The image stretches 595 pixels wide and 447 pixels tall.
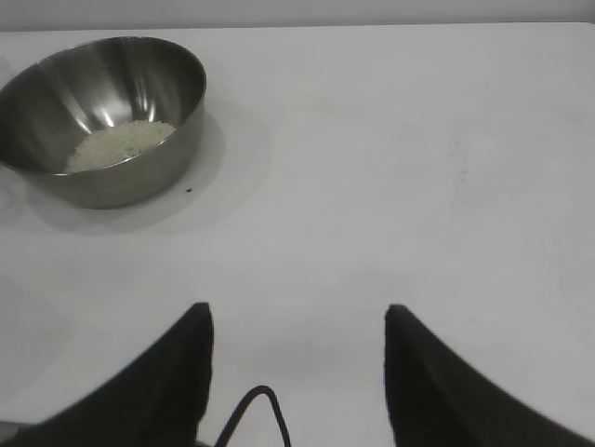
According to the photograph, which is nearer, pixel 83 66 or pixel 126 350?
pixel 126 350

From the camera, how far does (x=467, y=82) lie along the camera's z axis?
1.734 ft

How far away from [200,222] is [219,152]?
9.2 centimetres

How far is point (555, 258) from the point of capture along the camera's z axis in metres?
0.369

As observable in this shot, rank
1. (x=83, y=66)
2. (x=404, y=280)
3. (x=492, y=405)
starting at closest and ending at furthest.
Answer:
1. (x=492, y=405)
2. (x=404, y=280)
3. (x=83, y=66)

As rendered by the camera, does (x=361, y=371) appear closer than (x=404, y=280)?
Yes

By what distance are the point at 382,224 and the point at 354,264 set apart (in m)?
0.047

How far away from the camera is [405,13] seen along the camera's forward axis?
65.3 centimetres

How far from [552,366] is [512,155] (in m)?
0.205

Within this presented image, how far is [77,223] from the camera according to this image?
16.89 inches

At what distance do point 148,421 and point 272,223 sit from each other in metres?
0.340

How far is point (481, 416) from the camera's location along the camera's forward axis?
0.074 m

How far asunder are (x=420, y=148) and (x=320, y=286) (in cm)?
18.3

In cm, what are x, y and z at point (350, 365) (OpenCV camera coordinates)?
(3.3, 10.3, 32.4)

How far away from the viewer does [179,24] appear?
0.695 meters

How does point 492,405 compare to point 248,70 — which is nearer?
point 492,405

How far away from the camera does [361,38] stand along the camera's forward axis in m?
0.607

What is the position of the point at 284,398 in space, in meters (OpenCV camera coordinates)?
(-0.010, 0.121, 0.313)

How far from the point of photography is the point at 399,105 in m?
0.510

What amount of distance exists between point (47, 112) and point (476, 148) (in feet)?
1.334

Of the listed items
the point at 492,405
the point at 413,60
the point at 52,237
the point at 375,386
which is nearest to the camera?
the point at 492,405

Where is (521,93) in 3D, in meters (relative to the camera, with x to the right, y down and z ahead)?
(0.233, -0.126, 0.508)

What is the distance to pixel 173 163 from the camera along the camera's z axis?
1.321ft
